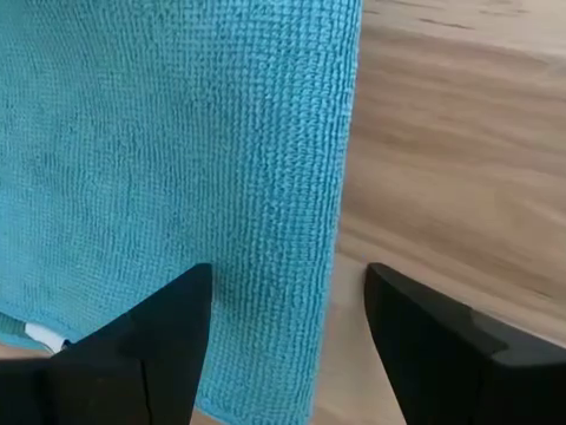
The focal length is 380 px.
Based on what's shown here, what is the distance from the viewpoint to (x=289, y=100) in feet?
0.34

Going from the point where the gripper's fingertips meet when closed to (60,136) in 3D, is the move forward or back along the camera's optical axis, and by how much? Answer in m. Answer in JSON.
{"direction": "forward", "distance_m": 0.019}

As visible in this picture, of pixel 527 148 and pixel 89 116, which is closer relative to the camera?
pixel 527 148

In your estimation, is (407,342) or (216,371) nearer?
(407,342)

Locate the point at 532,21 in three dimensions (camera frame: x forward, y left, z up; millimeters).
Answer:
(90, -56, 43)

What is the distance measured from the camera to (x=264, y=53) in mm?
101

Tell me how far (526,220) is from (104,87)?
127 mm

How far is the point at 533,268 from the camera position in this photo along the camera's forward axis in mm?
99

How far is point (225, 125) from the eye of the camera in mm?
108

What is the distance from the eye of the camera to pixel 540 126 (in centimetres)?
9.3

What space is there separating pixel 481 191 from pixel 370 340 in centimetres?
5.2

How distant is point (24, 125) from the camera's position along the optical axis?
0.13m

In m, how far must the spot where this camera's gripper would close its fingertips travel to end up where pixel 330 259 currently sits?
0.01

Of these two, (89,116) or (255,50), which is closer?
(255,50)

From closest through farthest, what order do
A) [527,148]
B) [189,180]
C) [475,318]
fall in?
[475,318], [527,148], [189,180]

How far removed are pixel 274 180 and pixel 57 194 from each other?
3.34 inches

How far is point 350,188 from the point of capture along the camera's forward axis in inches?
4.26

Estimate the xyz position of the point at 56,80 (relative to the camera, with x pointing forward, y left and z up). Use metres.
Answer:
(0.125, 0.078, 0.045)

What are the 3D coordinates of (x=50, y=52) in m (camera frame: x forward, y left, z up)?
(0.123, 0.078, 0.054)

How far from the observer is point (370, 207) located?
0.354ft

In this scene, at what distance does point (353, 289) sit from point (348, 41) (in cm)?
6.7

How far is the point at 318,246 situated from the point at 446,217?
0.112 feet

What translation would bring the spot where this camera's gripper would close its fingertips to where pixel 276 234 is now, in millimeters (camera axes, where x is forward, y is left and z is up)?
(1, 5, 13)

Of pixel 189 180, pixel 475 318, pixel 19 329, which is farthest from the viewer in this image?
pixel 19 329

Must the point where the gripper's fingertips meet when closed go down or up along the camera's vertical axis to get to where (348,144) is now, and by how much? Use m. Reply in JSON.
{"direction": "up", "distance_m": 0.037}

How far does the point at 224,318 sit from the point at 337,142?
0.07m

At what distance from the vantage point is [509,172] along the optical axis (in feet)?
0.32
